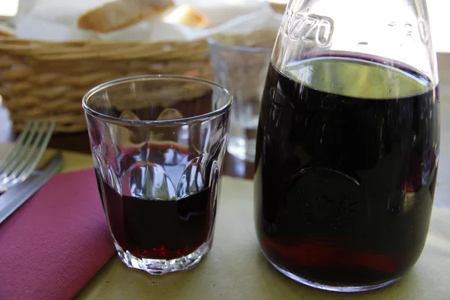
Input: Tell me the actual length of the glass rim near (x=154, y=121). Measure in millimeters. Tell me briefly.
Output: The longest measurement of the glass rim near (x=154, y=121) is around 77 millimetres.
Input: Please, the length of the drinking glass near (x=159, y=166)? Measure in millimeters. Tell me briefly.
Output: Lengthwise, the drinking glass near (x=159, y=166) comes in at around 107 millimetres.
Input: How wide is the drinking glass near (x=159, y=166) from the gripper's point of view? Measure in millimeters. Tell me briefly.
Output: The drinking glass near (x=159, y=166) is roughly 68 millimetres across.
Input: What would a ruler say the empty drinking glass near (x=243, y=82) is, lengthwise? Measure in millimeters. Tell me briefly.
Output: The real-world length of the empty drinking glass near (x=243, y=82) comes to approximately 95 millimetres.
